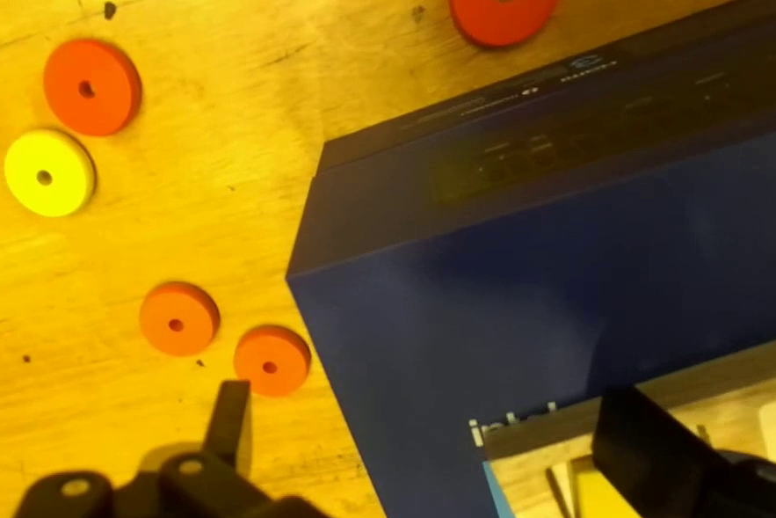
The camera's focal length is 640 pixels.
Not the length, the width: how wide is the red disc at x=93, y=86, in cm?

3.8

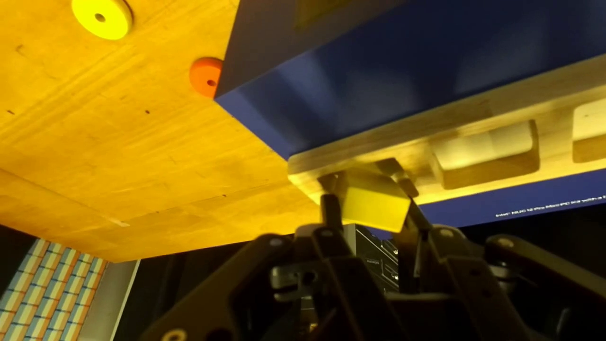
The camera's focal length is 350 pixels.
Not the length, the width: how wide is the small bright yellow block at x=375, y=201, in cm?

3.4

